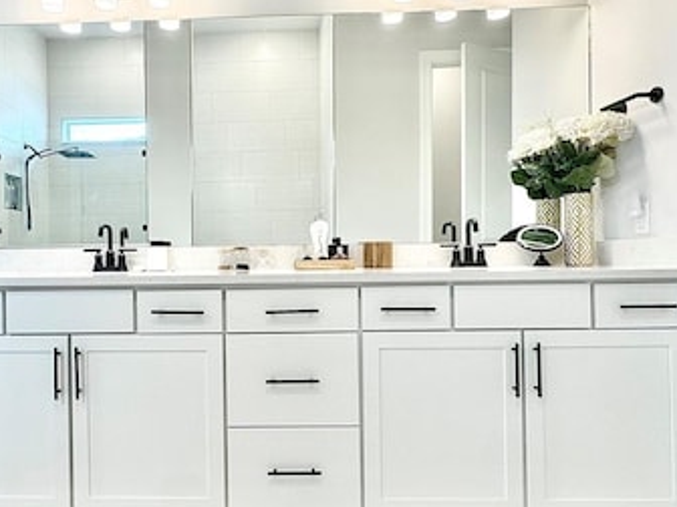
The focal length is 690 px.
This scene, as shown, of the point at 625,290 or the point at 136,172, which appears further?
the point at 136,172

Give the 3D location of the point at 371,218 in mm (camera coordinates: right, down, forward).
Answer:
(122, -142, 2798)

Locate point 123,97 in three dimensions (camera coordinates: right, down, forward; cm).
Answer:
(-89, -65, 274)

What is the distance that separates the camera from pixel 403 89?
283 centimetres

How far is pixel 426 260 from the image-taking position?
282cm

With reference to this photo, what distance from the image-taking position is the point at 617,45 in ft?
8.97

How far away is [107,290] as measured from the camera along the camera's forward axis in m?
2.16

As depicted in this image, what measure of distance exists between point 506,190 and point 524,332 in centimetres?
80

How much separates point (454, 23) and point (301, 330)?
1462mm

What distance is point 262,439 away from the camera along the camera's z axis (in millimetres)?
2191

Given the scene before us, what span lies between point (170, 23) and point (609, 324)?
1.98 meters

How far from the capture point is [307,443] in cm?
220

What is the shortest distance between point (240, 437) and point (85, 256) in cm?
106

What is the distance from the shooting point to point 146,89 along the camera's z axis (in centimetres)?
275

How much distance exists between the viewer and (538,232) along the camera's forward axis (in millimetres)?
2629

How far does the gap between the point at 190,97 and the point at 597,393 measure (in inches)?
72.3

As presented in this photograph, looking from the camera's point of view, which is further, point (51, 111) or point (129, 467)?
point (51, 111)

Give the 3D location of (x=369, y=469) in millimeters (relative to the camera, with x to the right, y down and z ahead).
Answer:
(90, 689, 2213)

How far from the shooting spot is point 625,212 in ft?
8.72

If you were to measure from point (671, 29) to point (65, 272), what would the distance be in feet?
7.70

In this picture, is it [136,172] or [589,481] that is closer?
[589,481]
